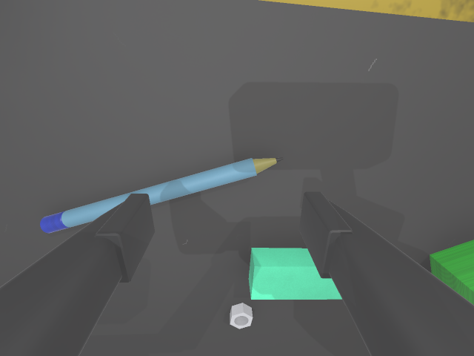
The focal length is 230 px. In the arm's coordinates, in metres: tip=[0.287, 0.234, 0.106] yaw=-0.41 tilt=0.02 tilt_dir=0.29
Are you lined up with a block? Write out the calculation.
Block: at (287, 276)
Where the gripper would land: (226, 183)
Error right in the image ≈ 0.038 m
Error up in the image ≈ -0.061 m
Image right, in the arm's axes = (cos(yaw), sin(yaw)) = (cos(-0.41), sin(-0.41)) = (0.917, -0.399)
Image up, in the arm's axes = (-sin(yaw), cos(yaw)) = (0.399, 0.917)
Move = error right * image right + error up * image up = 0.038 * (0.917, -0.399) + (-0.061) * (0.399, 0.917) = (0.011, -0.071) m
Goal = tip + move = (0.287, 0.234) + (0.011, -0.071) = (0.298, 0.163) m
Length of the move = sqrt(0.011^2 + (-0.071)^2) = 0.072 m
Lined up (within 0.02 m)? 0.072 >= 0.02, so no
